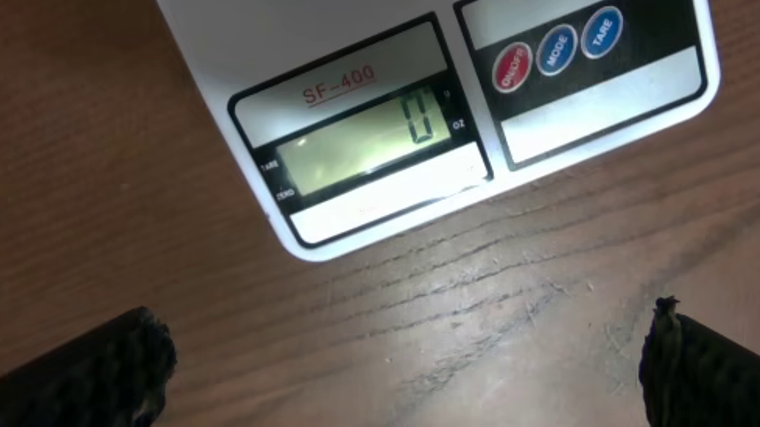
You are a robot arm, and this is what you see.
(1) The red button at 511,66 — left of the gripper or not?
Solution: No.
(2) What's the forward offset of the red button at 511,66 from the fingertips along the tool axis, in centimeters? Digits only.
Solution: 8.0
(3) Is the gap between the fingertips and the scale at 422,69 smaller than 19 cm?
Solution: Yes.
